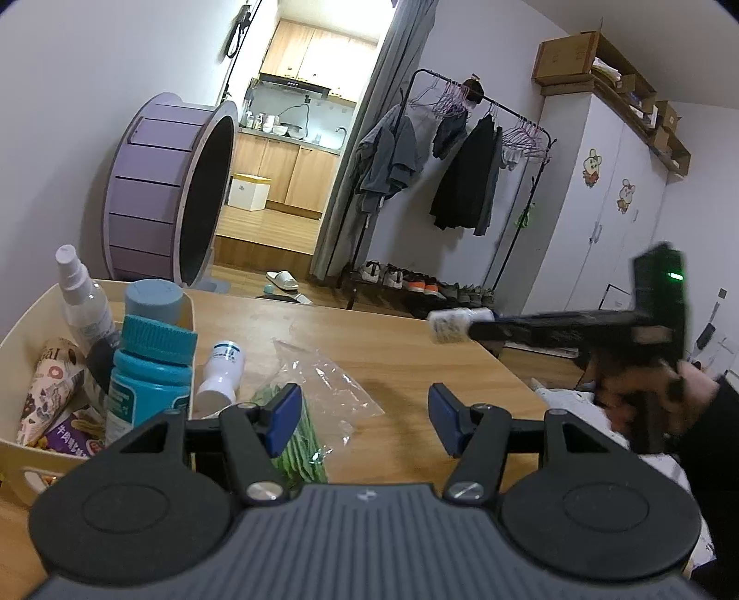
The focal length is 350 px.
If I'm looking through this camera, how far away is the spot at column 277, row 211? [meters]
Its depth is about 3.4 m.
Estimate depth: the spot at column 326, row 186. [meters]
Roughly 3.4 m.
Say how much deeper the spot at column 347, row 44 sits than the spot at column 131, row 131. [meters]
Looks like 2.2 m.
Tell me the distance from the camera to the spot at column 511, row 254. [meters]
Approximately 2.2 m.
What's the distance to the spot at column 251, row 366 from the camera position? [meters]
Looks like 0.3 m.
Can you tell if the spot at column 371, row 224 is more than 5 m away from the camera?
nope
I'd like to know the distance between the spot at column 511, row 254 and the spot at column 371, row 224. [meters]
Roughly 1.0 m in a straight line.
